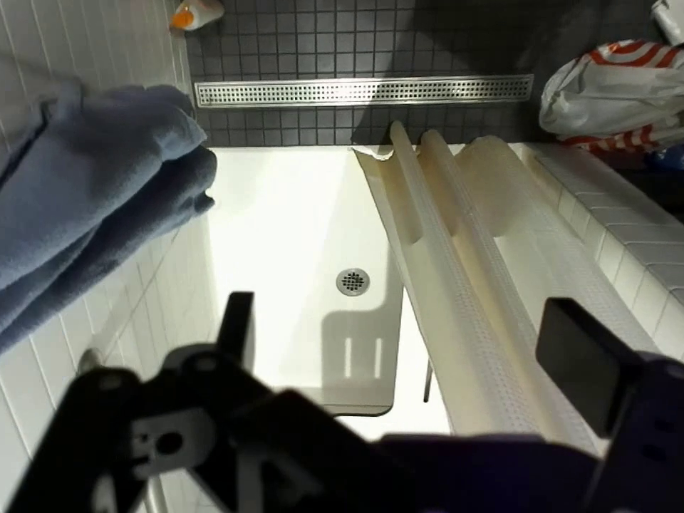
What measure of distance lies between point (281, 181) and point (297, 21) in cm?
46.7

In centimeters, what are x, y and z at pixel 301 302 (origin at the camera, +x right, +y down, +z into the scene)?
(-14.7, 16.5, 187.3)

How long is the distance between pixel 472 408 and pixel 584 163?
102.7cm

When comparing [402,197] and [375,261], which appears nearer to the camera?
[402,197]

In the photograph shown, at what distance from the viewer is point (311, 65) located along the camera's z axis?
1.46 meters

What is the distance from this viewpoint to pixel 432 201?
112.7cm

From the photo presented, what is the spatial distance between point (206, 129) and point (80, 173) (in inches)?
41.04

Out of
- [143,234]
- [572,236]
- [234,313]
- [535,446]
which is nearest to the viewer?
[535,446]

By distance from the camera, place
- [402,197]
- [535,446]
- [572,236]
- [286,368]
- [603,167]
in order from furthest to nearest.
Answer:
[286,368] → [603,167] → [402,197] → [572,236] → [535,446]

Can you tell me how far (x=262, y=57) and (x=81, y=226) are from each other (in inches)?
42.18

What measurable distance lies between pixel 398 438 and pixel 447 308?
2.388 ft

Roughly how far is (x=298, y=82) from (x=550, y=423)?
3.833ft

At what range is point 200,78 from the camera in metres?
1.47

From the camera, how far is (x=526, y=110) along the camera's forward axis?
5.054 feet

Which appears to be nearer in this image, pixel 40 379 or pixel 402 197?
pixel 40 379

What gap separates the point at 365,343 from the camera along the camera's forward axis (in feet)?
6.46

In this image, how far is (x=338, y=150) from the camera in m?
1.59

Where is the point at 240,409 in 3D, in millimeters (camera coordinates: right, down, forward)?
(-18, 27, 92)

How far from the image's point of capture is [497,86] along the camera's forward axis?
1506mm

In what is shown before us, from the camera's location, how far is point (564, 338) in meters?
0.15

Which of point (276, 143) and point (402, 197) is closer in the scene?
point (402, 197)

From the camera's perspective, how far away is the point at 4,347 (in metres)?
0.45

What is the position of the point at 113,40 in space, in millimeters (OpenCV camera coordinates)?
(-430, -408, 956)
